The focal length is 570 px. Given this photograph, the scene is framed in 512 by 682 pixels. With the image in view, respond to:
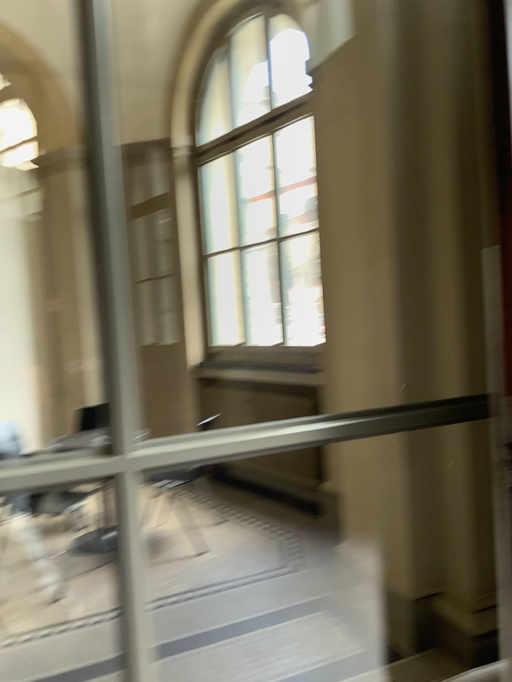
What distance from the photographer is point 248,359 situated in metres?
4.99

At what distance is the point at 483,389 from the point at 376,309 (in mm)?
573

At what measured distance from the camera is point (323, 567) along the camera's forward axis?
10.6ft

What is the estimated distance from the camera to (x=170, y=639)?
2.62m

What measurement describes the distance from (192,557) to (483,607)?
5.74 feet

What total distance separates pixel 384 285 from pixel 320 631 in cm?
162

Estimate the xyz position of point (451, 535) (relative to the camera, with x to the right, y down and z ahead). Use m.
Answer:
(0.83, 0.84, 2.43)

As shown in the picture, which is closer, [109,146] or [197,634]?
[109,146]

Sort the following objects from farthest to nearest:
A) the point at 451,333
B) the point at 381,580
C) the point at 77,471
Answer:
the point at 381,580 > the point at 451,333 > the point at 77,471

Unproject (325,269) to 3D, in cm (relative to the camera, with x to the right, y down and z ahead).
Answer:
(36, -37, 297)

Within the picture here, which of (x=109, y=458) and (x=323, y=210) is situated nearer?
(x=109, y=458)

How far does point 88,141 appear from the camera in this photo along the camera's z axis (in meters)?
1.35

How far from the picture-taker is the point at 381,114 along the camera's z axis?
2.46 meters

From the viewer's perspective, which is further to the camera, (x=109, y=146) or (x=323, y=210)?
(x=323, y=210)

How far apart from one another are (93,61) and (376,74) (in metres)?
1.54

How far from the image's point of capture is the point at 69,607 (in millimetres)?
2988

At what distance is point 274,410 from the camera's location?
15.4 ft

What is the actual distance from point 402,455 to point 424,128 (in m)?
1.45

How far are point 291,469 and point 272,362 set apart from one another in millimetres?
875

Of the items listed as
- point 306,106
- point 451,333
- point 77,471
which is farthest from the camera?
point 306,106

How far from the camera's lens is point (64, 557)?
363cm

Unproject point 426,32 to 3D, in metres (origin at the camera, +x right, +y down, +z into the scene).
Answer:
(0.71, -1.29, 2.38)

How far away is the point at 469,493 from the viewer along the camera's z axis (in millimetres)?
2385
